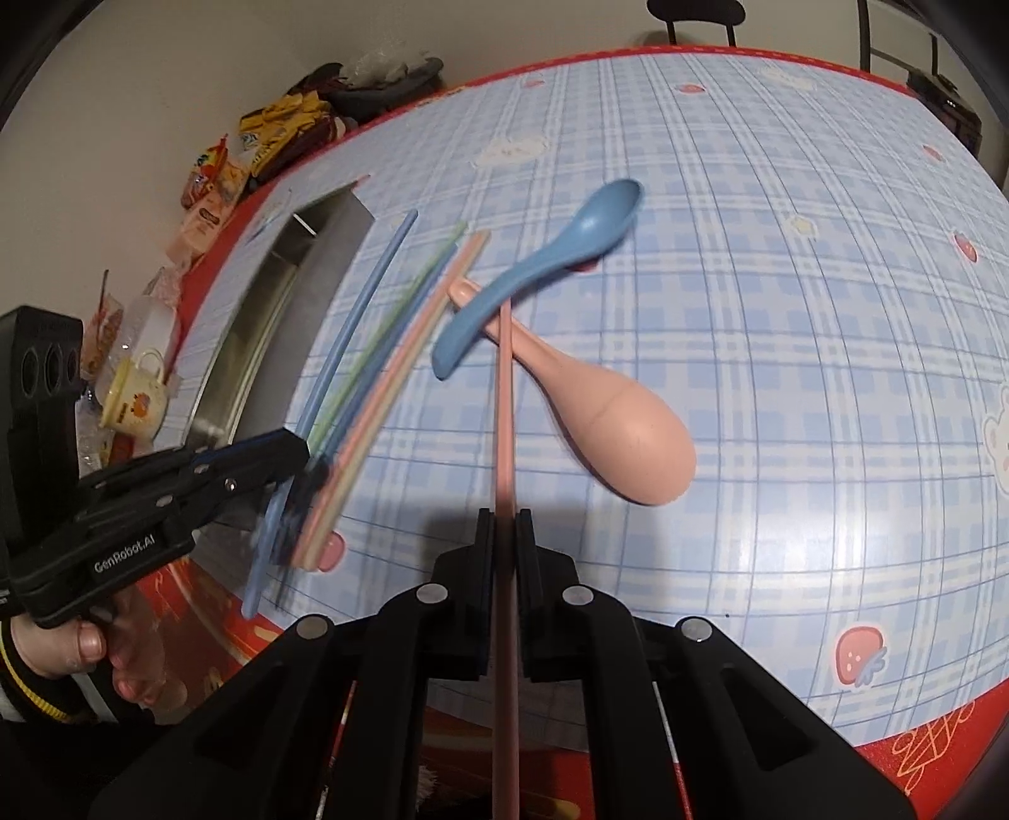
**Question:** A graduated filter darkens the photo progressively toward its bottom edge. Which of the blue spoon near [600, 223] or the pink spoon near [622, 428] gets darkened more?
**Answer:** the pink spoon

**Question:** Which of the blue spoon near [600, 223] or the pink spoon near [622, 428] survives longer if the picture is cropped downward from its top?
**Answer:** the pink spoon

